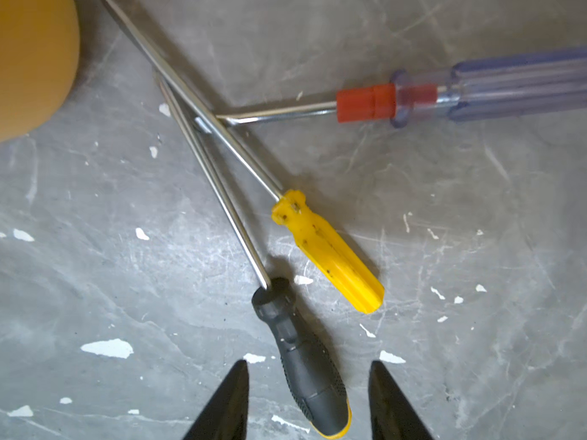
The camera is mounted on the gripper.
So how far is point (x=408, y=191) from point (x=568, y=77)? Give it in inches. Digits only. 2.7
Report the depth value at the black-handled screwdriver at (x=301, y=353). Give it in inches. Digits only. 5.4
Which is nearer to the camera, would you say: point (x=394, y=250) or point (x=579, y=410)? point (x=394, y=250)
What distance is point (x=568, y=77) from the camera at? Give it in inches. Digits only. 4.1
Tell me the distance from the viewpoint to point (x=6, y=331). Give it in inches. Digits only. 6.0
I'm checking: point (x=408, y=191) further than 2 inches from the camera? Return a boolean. true
